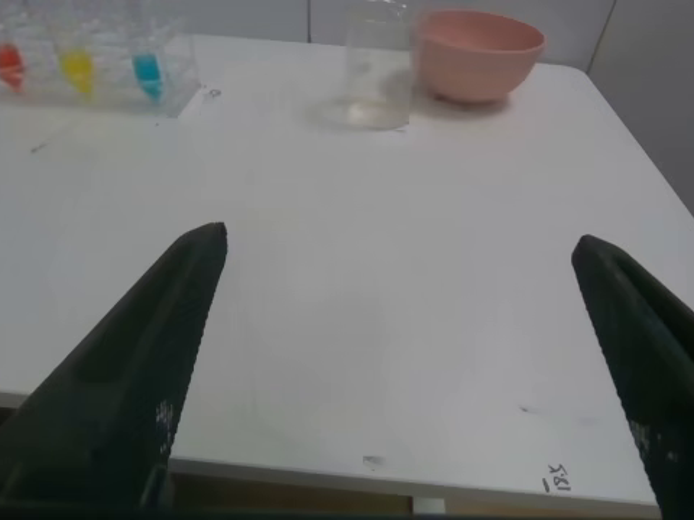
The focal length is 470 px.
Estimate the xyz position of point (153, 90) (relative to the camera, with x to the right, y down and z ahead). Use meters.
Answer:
(-0.193, -0.171, 0.476)

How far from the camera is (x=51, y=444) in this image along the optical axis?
0.224ft

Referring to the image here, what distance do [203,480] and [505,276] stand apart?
23.0 centimetres

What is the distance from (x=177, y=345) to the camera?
99 mm

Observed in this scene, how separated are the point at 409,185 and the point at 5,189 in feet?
1.100

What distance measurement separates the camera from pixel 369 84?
1.572ft

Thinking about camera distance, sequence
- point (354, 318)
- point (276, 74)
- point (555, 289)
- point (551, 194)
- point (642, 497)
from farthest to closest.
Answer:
point (276, 74) > point (551, 194) > point (555, 289) > point (354, 318) > point (642, 497)

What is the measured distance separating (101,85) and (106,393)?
1.645 ft

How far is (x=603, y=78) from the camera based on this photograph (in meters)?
0.673

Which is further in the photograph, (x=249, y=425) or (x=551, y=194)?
(x=551, y=194)

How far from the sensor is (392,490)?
0.225 metres

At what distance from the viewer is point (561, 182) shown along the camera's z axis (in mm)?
424

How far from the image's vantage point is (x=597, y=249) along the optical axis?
11.0cm

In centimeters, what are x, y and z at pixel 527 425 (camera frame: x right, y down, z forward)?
(9.6, 8.8, 24.6)

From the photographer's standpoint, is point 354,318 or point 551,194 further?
point 551,194

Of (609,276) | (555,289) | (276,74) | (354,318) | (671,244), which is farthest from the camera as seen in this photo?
(276,74)

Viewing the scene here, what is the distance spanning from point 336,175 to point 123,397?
0.357m

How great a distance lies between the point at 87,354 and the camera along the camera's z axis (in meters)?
0.084

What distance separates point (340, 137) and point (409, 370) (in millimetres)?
274

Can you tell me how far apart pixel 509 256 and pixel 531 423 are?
0.449 feet

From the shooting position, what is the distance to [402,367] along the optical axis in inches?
10.68

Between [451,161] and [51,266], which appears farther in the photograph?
[451,161]

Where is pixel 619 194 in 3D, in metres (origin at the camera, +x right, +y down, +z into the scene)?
(0.245, -0.059, 0.414)
